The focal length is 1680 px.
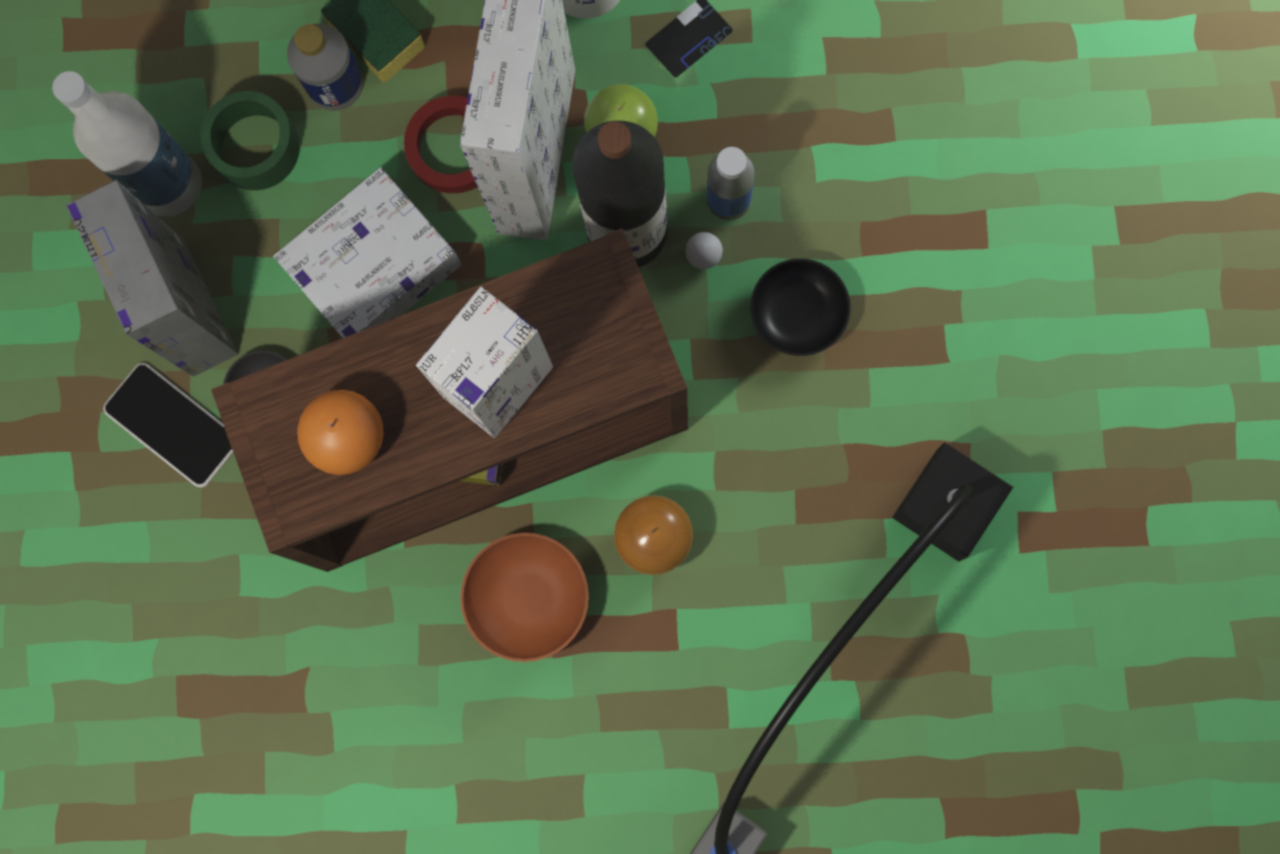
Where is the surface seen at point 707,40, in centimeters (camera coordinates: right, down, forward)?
(7.5, -43.1, 186.9)

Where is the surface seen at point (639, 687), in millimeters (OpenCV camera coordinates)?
(-1, 273, 1761)

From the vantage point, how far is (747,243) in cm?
183.2

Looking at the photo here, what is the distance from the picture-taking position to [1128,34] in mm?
1856

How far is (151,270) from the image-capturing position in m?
1.62

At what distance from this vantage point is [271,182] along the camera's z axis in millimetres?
1847

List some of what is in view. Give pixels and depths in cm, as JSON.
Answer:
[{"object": "sponge", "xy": [375, 33], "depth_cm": 184.1}, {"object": "bottle", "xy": [130, 146], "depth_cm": 166.6}]

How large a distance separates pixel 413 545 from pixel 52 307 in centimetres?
48.3

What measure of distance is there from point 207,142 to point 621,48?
46.5cm

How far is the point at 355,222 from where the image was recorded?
5.881 feet

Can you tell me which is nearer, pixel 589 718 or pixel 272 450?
pixel 272 450

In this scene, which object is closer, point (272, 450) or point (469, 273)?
point (272, 450)

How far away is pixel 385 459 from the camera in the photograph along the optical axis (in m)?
1.55

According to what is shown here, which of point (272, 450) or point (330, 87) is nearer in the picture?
point (272, 450)

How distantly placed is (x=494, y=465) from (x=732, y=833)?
450 millimetres

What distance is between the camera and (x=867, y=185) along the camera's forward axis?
1.84 meters

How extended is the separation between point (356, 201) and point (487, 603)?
17.77 inches

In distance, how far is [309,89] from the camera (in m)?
1.81
